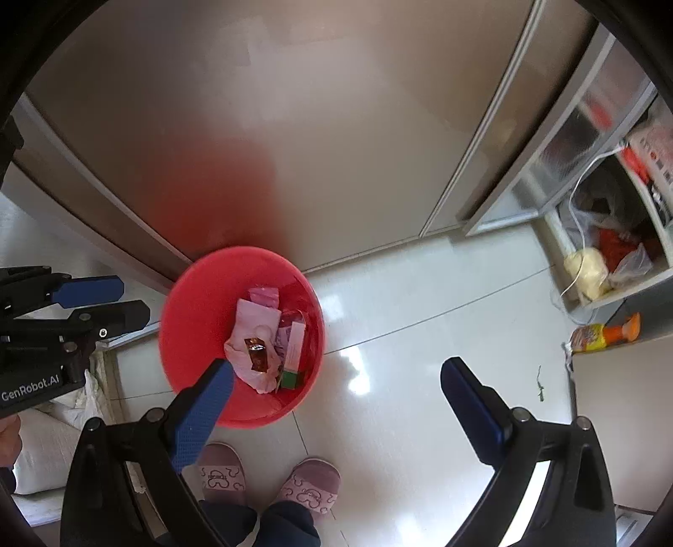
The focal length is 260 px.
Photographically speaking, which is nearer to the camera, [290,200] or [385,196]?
[290,200]

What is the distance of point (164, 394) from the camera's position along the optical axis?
1.471 ft

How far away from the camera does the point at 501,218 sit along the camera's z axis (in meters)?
0.456

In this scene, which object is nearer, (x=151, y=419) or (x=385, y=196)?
(x=151, y=419)

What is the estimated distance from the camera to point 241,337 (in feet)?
1.281

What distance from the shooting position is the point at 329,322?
49.3 centimetres

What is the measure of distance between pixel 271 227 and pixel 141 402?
554 mm

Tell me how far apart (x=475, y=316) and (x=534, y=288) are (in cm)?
20.2

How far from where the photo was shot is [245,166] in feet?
0.636

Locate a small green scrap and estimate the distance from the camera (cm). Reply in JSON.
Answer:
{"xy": [540, 385], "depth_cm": 43.5}

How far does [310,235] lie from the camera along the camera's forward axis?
0.351 m

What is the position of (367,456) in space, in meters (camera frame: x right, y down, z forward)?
(0.055, 0.332, 0.419)

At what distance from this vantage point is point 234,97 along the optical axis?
0.413 ft

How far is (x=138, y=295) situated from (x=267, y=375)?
24.5 cm

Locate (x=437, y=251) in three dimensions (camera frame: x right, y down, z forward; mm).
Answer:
(214, -76, 529)

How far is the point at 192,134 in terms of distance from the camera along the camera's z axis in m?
0.138

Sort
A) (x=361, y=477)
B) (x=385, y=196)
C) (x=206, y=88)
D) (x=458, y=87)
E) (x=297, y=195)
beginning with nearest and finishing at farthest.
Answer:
(x=206, y=88)
(x=458, y=87)
(x=297, y=195)
(x=385, y=196)
(x=361, y=477)

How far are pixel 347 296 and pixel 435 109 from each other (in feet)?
1.244
